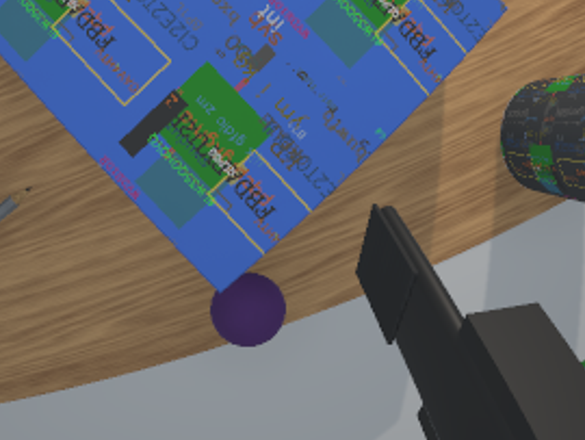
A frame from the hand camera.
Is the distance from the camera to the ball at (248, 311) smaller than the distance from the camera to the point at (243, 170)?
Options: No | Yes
No
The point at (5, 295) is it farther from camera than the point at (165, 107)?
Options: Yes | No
Yes
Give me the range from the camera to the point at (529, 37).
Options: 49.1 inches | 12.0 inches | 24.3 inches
12.0 inches
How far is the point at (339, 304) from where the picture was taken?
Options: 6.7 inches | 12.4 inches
12.4 inches
